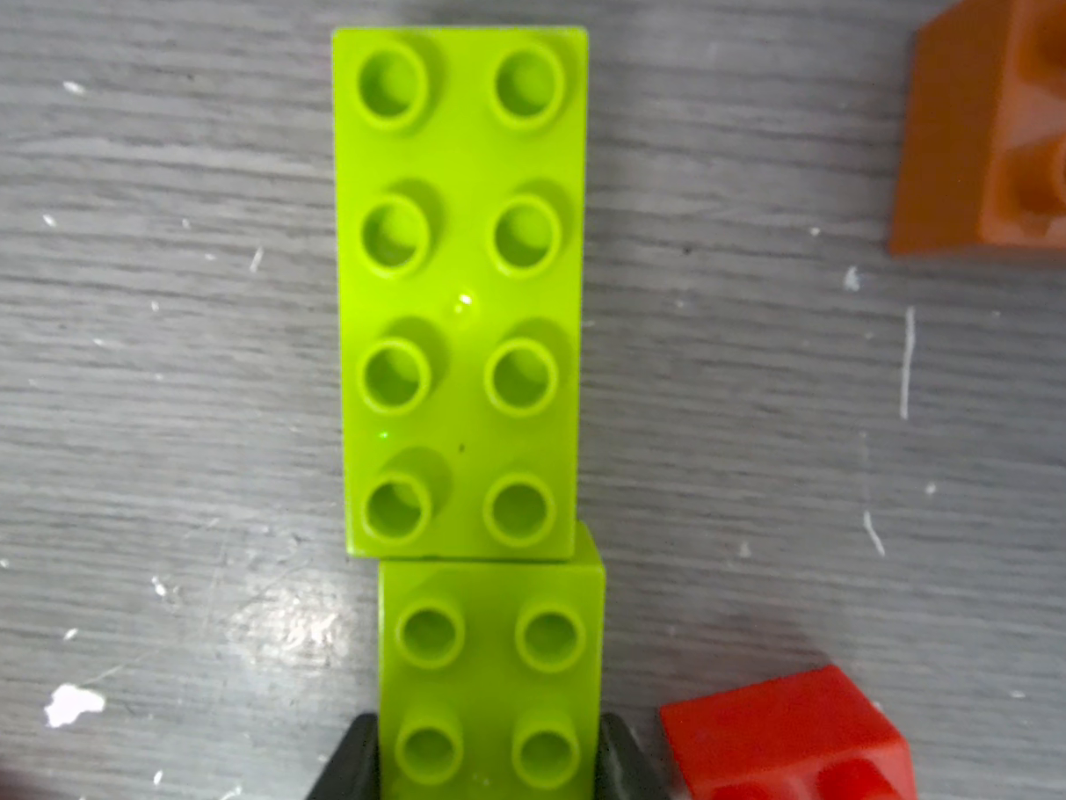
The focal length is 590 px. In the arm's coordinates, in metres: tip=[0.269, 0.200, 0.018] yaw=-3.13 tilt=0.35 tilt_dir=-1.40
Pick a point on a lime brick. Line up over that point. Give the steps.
Lime brick: pixel (487, 694)
Where the gripper would land: (501, 740)
Error right in the image: about -0.001 m
Error up in the image: about 0.017 m
Image right, in the arm's axes = (cos(yaw), sin(yaw)) = (cos(-3.13), sin(-3.13)) = (-1.000, -0.012)
Image up, in the arm's axes = (-sin(yaw), cos(yaw)) = (0.012, -1.000)
Move = error right * image right + error up * image up = -0.001 * (-1.000, -0.012) + 0.017 * (0.012, -1.000) = (0.001, -0.017) m
Goal = tip + move = (0.269, 0.200) + (0.001, -0.017) = (0.270, 0.183) m
Length of the move = sqrt(0.001^2 + (-0.017)^2) = 0.017 m
Lined up before the move (within 0.02 m)? 0.017 < 0.02, so yes
